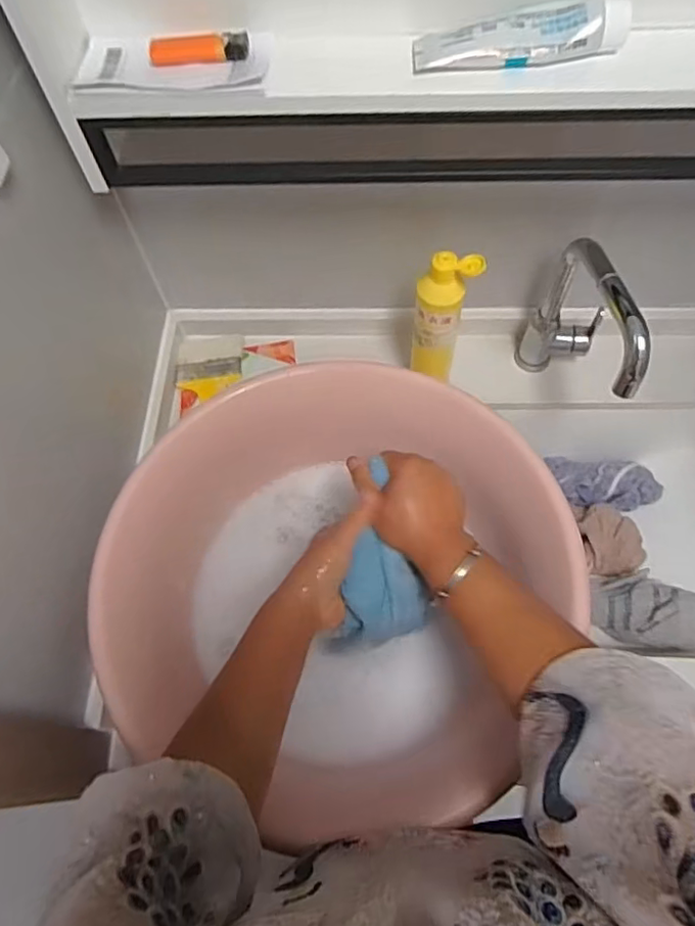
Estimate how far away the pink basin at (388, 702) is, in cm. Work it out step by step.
Edge pixels: (87, 604), (588, 604)
Actual span ≈ 50.6 cm
Span in the image = 588 - 87 = 501 px
Focal length ≈ 590 px
Depth = focal length * actual span / span in the image = 590 * 50.6 / 501 = 59.6 cm
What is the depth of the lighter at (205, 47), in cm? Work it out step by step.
Edge pixels: (148, 52), (250, 45)
Actual span ≈ 8.5 cm
Span in the image = sqrt((250 - 148)^2 + (52 - 45)^2) = 102 px
Depth = focal length * actual span / span in the image = 590 * 8.5 / 102 = 49.2 cm
